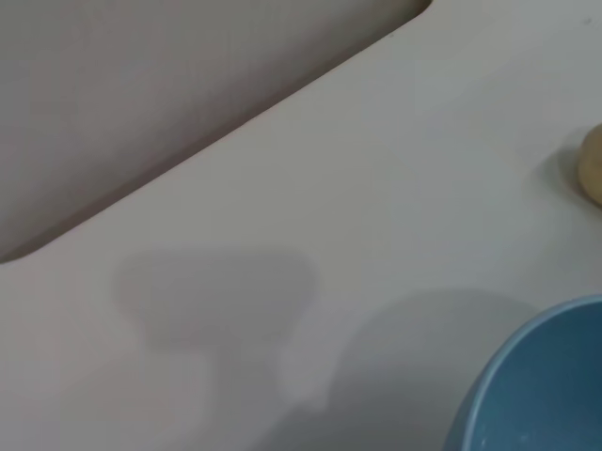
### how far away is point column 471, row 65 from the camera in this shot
38.2 cm.

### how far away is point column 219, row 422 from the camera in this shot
27.5 cm.

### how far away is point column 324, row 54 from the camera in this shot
40.3 cm.

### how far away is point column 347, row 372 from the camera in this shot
28.7 cm.

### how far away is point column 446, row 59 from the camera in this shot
38.3 cm.

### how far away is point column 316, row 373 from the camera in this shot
28.6 cm.

